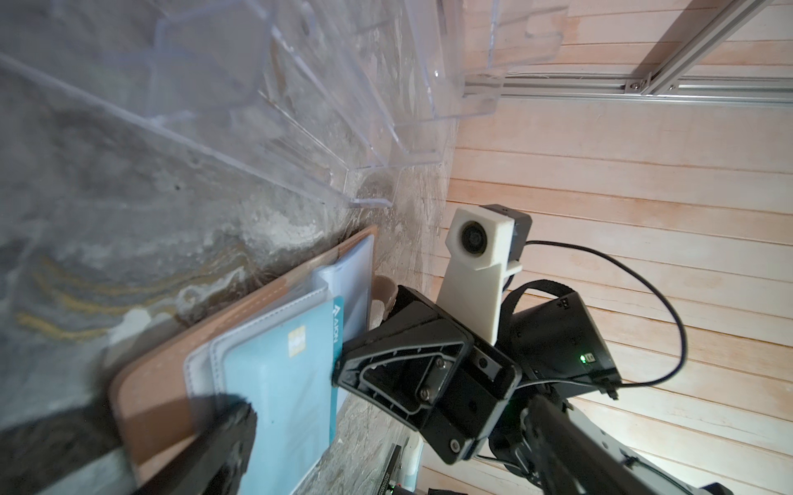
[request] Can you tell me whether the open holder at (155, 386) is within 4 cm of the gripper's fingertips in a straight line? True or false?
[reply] False
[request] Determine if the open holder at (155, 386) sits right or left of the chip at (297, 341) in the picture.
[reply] Left
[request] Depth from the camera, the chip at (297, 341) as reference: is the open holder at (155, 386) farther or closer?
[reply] Closer
